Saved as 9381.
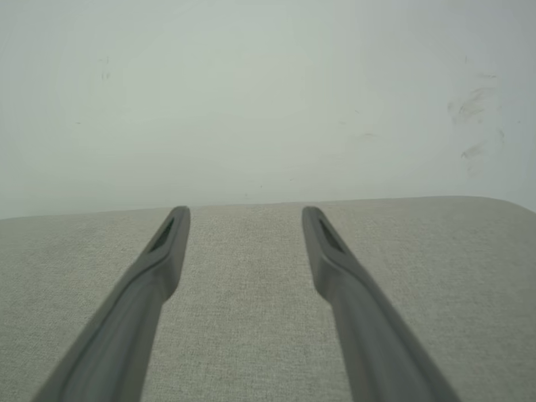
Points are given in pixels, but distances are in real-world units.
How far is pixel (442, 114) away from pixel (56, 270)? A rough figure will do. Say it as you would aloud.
Seventy-one centimetres.

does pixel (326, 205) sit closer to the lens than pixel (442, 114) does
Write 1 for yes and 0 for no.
1

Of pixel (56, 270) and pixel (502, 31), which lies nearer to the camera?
Pixel (56, 270).

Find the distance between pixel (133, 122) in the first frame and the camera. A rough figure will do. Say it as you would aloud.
Sixty-one centimetres.

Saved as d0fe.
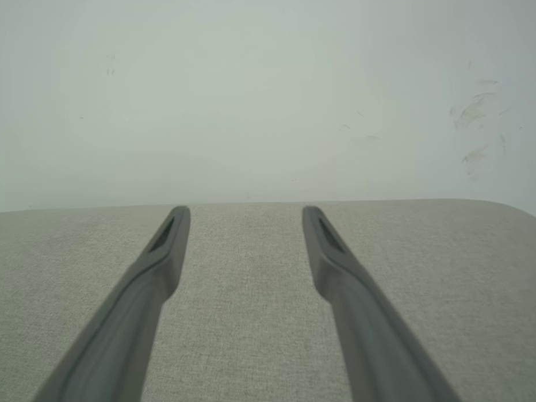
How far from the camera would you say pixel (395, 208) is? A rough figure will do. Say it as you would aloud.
Forty-six centimetres.

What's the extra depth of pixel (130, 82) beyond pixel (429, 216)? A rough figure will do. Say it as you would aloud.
Sixteen centimetres.

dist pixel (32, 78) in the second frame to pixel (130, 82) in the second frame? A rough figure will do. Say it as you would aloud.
Twenty-five centimetres.

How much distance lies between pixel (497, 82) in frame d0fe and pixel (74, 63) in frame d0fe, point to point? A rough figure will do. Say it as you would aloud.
Eighty-seven centimetres.

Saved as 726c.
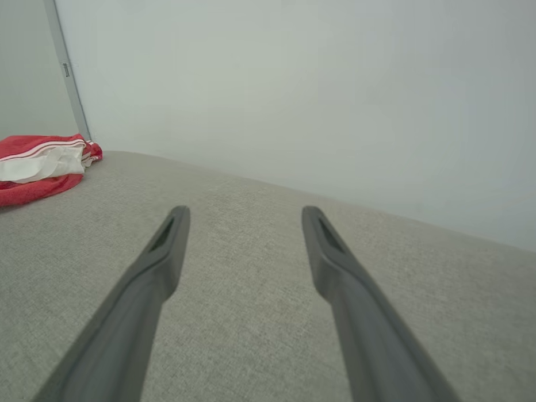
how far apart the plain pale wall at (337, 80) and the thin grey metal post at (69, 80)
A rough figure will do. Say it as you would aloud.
Eighty-three centimetres.

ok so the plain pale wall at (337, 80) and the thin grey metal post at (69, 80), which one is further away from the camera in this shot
The thin grey metal post.

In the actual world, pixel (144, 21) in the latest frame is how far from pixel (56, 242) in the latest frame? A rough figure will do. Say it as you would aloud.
Fifty-seven centimetres.

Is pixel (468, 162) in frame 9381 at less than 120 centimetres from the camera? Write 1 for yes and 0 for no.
1

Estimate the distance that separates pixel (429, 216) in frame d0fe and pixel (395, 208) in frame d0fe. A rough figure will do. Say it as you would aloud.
Five centimetres.

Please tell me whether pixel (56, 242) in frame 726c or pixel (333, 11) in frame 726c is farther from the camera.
Pixel (333, 11) in frame 726c.

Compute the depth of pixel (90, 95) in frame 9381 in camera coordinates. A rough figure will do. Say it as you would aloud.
Fifty-nine centimetres.

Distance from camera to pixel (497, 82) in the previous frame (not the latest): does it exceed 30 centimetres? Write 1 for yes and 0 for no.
1

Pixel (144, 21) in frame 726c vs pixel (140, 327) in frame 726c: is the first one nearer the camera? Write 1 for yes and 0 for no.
0

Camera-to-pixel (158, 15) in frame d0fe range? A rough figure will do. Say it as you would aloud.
Fifty-three centimetres.

